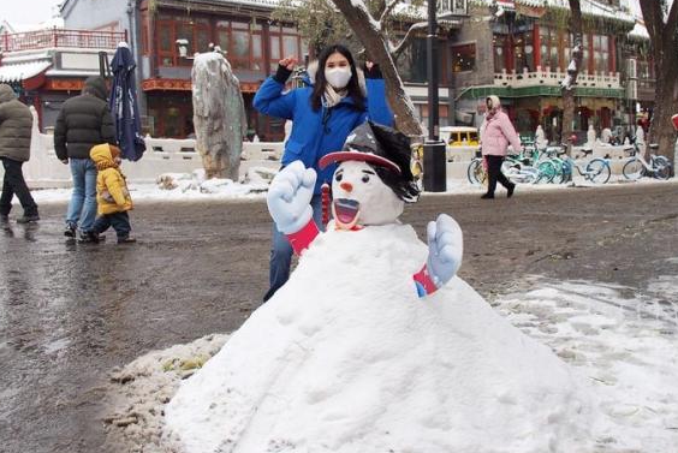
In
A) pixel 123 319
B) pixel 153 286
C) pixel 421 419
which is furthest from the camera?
pixel 153 286

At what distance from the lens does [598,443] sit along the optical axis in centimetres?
276

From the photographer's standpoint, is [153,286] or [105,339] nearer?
[105,339]

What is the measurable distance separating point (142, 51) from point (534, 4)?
57.3ft

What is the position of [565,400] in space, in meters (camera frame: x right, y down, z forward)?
(0.87, 0.67, 2.91)

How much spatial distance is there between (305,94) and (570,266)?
3.30m

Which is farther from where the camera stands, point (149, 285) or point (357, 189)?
point (149, 285)

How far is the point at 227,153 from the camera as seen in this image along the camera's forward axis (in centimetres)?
1645

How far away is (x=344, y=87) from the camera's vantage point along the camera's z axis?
3.98 m

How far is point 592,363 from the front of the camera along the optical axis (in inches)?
142

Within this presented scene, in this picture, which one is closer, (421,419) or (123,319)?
(421,419)

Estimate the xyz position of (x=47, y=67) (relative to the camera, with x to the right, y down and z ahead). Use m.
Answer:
(-10.31, -5.61, 26.92)

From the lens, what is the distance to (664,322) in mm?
4417

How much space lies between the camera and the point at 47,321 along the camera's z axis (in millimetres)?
4950

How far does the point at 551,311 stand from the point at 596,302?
0.46 metres

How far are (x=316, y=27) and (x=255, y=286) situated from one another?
1837cm

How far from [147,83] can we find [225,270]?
23.3 meters

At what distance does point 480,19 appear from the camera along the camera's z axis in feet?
105

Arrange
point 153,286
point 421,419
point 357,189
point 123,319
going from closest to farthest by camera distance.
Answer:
point 421,419 < point 357,189 < point 123,319 < point 153,286

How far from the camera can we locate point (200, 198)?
1458cm

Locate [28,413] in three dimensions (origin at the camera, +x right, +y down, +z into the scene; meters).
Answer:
(-1.33, 0.80, 3.28)

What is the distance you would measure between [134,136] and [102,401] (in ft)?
33.5

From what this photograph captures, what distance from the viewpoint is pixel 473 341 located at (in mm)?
2839
